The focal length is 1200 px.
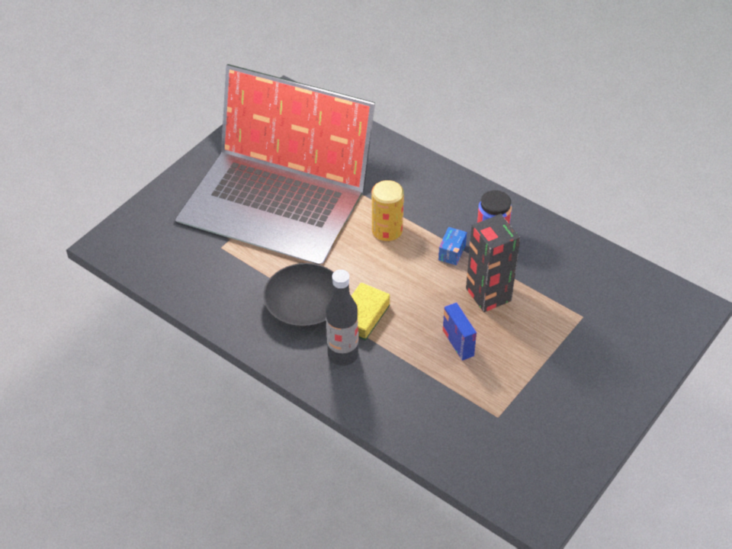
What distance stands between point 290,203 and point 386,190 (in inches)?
9.66

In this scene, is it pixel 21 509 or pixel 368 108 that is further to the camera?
pixel 21 509

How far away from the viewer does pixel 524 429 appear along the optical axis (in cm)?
223.6

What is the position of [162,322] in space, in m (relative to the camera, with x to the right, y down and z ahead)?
(-0.563, 0.132, 3.328)

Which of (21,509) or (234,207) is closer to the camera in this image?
(234,207)

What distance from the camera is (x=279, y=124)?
8.604 feet

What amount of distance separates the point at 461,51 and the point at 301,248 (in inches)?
70.45

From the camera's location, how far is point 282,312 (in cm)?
241.3

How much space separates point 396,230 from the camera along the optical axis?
8.291ft

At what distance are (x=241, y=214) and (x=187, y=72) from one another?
157.9 centimetres

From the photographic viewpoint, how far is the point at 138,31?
13.693 ft

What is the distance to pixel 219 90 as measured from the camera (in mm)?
3969

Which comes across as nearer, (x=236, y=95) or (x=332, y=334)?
(x=332, y=334)

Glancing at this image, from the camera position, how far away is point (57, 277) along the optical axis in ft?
11.271

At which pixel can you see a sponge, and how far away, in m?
[370,308], 2.382 m

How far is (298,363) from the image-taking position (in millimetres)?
2338

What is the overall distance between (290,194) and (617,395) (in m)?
0.830

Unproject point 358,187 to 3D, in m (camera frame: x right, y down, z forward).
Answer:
(-0.016, -0.190, 2.624)
